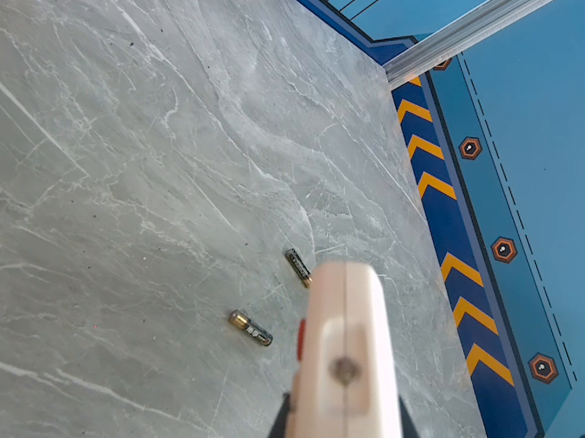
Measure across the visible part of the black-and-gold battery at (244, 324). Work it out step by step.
True span ≈ 4.3 cm
Opposite edges: (230, 313), (270, 343)
Span in pixels = sqrt((270 - 230)^2 + (343 - 313)^2) = 50 px
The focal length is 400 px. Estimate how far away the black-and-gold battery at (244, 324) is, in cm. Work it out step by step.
Distance = focal length * true span / span in pixels = 400 * 4.3 / 50 = 34.4 cm
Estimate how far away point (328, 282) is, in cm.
8.0
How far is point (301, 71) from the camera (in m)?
0.570
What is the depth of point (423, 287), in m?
0.660
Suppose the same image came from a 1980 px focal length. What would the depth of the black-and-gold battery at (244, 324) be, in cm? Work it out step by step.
Distance = focal length * true span / span in pixels = 1980 * 4.3 / 50 = 170.3 cm
